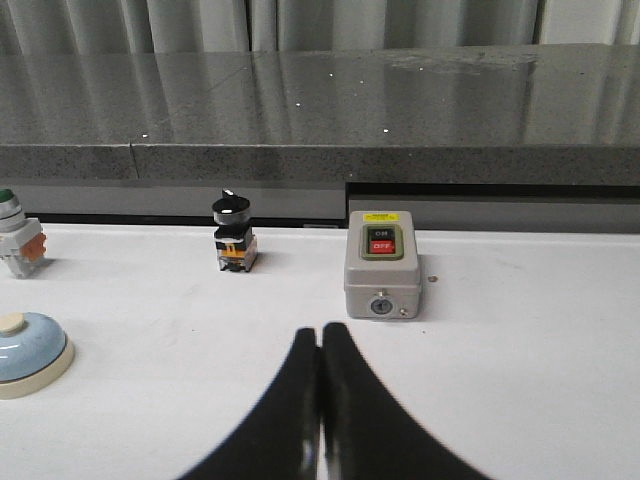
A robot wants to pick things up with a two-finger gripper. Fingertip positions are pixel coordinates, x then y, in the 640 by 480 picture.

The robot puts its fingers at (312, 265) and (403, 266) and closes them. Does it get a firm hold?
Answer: No

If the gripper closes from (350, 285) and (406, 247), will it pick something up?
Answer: No

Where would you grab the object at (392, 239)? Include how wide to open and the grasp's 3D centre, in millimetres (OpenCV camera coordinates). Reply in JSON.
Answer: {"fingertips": [[334, 264], [426, 265]], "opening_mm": 79, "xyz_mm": [55, 32, 426]}

